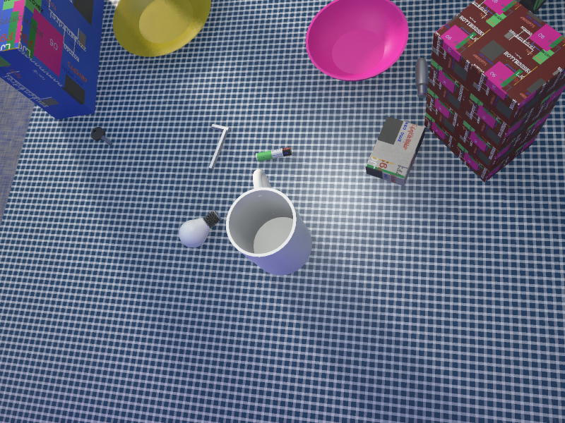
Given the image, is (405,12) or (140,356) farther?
(405,12)

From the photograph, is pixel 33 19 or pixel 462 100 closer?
pixel 462 100

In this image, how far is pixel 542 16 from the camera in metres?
0.607

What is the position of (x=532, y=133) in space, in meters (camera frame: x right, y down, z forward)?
(0.257, -0.080, 0.516)

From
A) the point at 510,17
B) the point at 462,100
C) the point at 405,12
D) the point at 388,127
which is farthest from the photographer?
the point at 405,12

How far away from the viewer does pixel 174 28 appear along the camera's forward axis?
2.364 ft

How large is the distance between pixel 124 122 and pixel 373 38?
0.353 metres

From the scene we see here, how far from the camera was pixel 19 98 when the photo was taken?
6.123 feet

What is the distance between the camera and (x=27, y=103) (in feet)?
6.072

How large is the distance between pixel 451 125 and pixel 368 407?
307 millimetres

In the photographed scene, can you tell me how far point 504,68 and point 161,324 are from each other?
448 mm

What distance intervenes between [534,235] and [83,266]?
0.533 meters

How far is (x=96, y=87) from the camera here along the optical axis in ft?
2.364

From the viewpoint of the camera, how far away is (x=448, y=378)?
0.508m

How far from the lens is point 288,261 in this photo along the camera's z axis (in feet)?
1.745

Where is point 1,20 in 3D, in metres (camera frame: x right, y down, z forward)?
(-0.329, -0.223, 0.586)

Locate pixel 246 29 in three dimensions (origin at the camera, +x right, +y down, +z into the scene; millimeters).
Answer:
(-50, -253, 697)

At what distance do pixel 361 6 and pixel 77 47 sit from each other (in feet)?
1.264

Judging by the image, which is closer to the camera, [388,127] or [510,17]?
[510,17]

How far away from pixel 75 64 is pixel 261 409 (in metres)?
0.503

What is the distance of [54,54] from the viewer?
63.1 centimetres

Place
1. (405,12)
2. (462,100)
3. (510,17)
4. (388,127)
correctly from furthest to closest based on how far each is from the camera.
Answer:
(405,12) > (388,127) > (462,100) > (510,17)

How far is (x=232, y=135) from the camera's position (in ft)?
2.133
